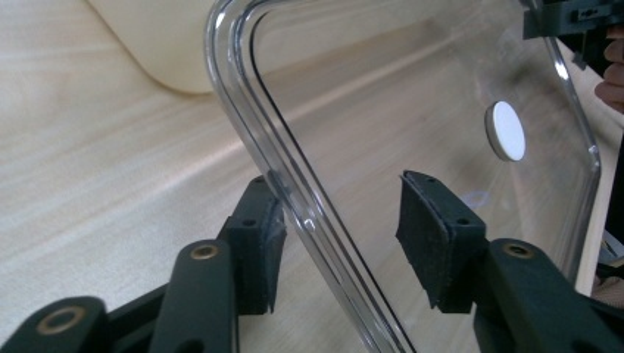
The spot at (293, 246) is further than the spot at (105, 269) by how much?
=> 0.9 in
